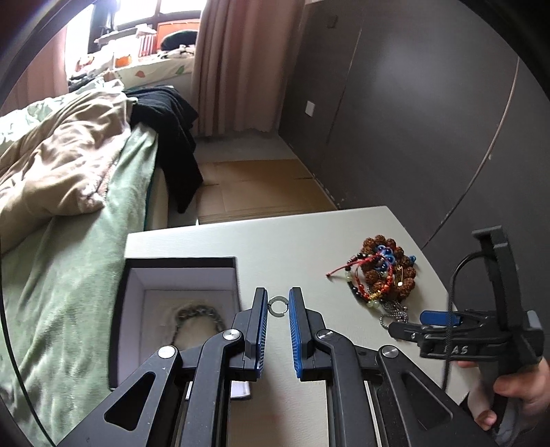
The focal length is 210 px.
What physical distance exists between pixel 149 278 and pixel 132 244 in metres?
0.09

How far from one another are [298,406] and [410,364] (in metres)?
0.14

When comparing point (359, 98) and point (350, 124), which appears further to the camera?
point (350, 124)

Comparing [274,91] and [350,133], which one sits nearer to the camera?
[350,133]

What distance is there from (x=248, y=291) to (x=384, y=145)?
780 millimetres

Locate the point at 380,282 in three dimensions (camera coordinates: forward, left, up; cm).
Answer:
(23.2, -12.6, -5.3)

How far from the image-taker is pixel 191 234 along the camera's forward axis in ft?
0.83

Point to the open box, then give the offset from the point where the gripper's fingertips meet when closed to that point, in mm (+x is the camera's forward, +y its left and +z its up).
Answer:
[179, 275], offset (47, 89, 2)

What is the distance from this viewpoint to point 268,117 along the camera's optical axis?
54.48 inches

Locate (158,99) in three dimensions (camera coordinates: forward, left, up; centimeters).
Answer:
(63.7, 49.3, 58.2)

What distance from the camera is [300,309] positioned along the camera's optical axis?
97 mm

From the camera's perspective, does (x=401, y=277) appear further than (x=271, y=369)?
Yes

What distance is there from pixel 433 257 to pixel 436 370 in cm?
52.7

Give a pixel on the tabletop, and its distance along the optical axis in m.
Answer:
(299, 248), 0.272 m

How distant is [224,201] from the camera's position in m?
0.96

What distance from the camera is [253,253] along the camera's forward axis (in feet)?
0.83

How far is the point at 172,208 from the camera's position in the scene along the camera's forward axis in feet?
2.89

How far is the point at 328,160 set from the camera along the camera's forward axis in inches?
41.85

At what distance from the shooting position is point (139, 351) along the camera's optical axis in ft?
0.47

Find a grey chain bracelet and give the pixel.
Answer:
(198, 318)
